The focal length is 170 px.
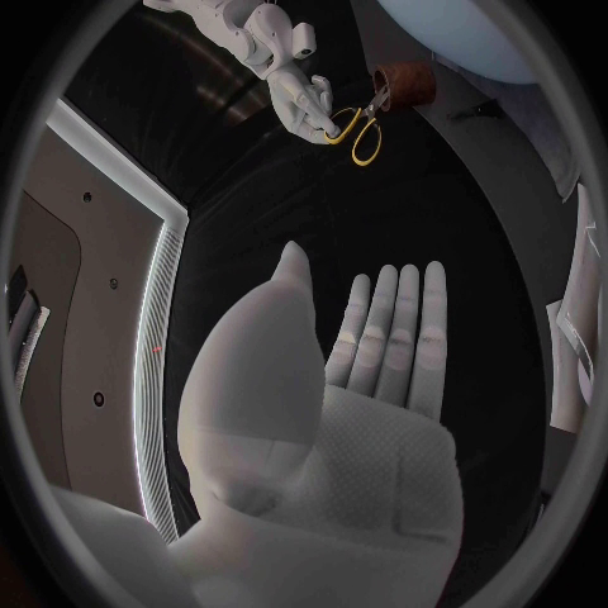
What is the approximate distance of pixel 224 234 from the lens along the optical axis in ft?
3.306

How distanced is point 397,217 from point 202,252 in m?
1.228

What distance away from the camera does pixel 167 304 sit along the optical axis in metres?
1.191

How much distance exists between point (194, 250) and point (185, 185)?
528mm

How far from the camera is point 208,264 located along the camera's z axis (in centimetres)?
103.3

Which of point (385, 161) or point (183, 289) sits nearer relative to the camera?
point (385, 161)

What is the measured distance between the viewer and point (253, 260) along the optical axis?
820 millimetres

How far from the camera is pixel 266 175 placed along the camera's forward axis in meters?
0.933

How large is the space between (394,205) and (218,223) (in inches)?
43.32

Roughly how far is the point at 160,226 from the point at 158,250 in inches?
6.90

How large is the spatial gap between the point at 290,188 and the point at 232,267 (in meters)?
0.461

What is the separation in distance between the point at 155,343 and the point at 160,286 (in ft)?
1.231

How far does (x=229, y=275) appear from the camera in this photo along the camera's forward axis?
889mm

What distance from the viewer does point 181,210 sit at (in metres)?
1.306

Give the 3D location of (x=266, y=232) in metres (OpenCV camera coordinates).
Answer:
(-0.194, -0.288, 0.820)

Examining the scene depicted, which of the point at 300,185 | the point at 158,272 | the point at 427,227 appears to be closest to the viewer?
the point at 427,227

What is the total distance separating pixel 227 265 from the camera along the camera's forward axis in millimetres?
924

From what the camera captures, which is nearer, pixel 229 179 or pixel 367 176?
pixel 367 176

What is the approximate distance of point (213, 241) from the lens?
1.065 metres

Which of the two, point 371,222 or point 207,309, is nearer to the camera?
point 371,222

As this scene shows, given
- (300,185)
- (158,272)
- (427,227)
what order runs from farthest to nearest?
(158,272) > (300,185) > (427,227)

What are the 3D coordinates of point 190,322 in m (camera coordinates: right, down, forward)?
(-0.760, 0.093, 0.994)

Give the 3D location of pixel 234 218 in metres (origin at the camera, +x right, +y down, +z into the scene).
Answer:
(-0.448, -0.439, 0.994)
